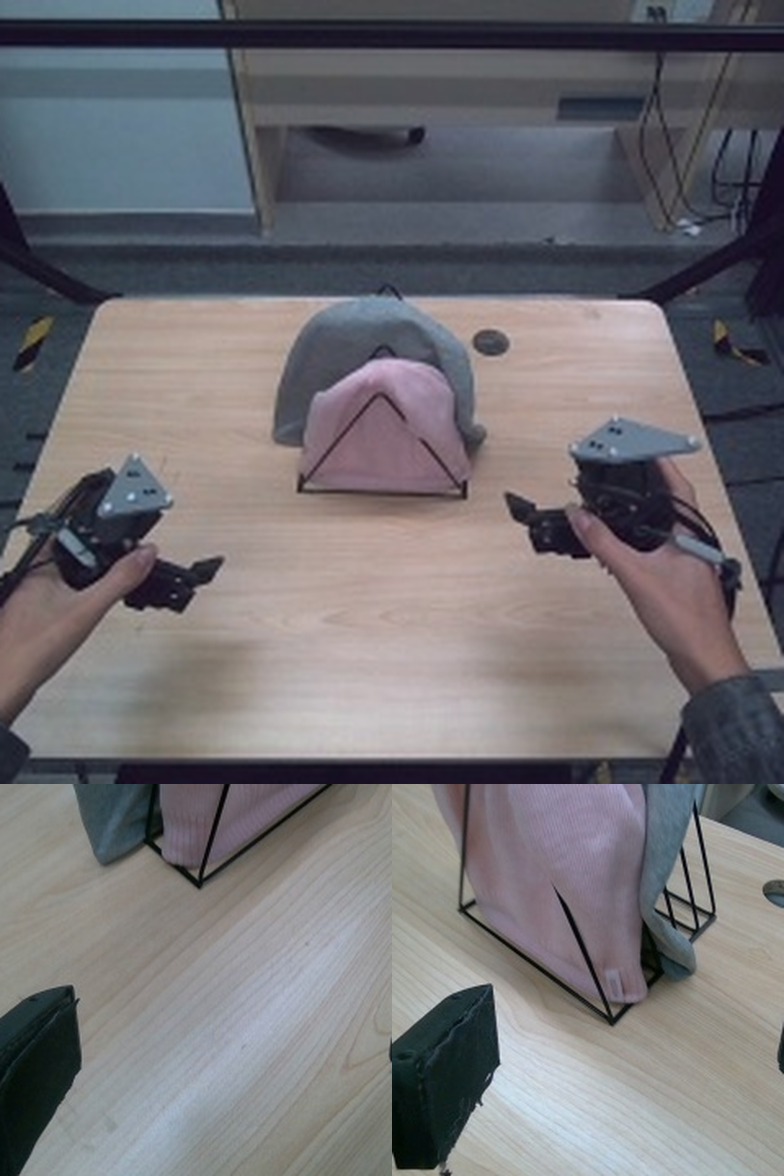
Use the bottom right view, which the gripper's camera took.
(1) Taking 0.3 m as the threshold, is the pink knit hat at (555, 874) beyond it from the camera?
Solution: no
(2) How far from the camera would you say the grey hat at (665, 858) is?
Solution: The grey hat at (665, 858) sits about 19.2 cm away.
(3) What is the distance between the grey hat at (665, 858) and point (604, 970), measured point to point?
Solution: Close to 8.7 cm.
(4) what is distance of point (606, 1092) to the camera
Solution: The camera is 23.9 cm from point (606, 1092).
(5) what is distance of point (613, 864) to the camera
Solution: That's 19.5 cm.
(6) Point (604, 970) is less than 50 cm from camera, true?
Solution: yes
